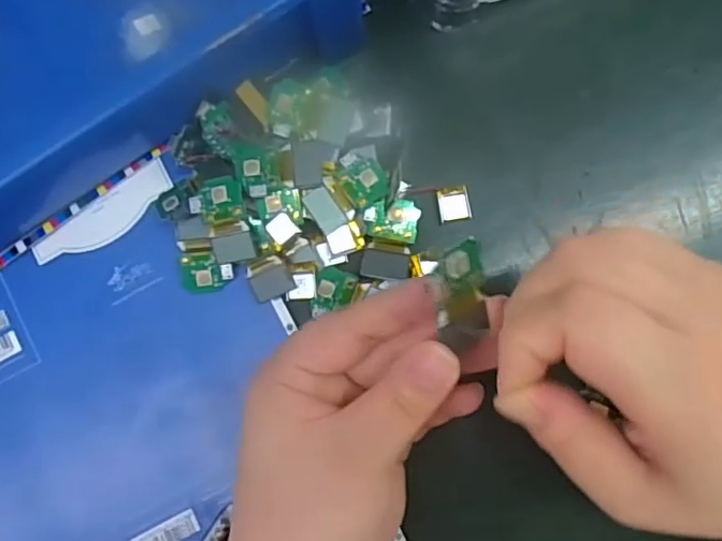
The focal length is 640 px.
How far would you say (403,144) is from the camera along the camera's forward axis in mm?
309

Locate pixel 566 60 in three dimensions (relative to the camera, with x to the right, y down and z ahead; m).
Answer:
(0.099, -0.101, 0.309)

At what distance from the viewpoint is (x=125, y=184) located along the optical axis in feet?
1.033

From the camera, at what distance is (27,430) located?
312mm

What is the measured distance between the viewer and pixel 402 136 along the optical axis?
31.0cm

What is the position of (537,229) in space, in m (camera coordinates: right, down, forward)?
(0.083, -0.019, 0.301)

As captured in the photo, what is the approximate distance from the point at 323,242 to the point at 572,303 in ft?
0.465

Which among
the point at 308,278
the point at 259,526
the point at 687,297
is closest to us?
the point at 687,297

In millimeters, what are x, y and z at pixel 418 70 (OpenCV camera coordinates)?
(28, -98, 315)

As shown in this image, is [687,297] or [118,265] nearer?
[687,297]

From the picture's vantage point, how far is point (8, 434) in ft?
1.021

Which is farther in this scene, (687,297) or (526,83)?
(526,83)

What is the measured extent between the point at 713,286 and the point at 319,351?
12.9 cm

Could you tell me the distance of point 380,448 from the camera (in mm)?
212

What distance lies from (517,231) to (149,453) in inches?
7.99

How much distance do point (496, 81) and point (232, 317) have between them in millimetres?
171

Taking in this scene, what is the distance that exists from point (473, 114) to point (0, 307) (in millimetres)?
249

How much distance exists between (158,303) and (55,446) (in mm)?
85

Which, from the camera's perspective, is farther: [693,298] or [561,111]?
[561,111]

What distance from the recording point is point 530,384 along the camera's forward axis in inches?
7.71

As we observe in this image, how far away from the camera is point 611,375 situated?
0.179 meters

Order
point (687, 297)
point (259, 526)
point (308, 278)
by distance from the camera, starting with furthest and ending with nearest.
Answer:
point (308, 278)
point (259, 526)
point (687, 297)

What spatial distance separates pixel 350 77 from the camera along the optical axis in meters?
0.313
